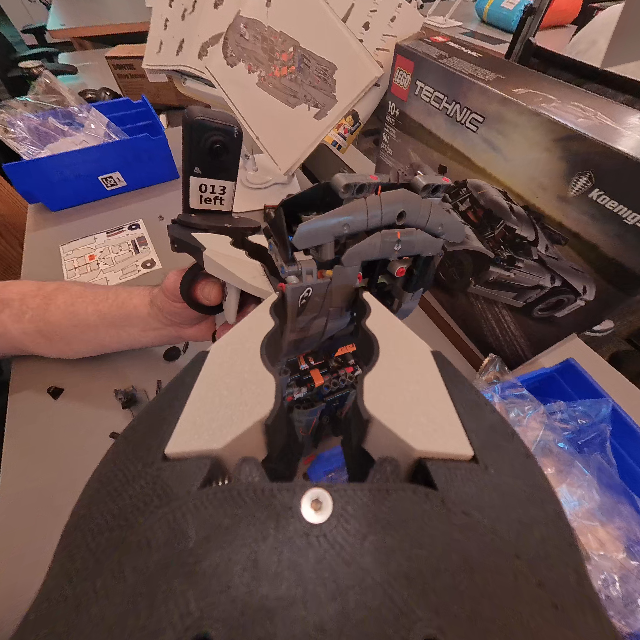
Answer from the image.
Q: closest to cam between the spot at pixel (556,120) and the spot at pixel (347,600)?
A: The spot at pixel (347,600).
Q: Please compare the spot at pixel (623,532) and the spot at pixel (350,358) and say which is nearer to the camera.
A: The spot at pixel (350,358).
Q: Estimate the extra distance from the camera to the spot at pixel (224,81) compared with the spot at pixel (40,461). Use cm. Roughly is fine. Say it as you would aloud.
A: Nine centimetres.
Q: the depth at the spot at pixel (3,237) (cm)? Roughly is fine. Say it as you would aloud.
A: Seventy-two centimetres.
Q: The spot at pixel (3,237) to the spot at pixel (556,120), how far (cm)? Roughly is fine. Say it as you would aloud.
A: One hundred sixteen centimetres.
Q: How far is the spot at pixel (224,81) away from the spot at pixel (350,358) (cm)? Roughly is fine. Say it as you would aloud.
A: Forty-eight centimetres.
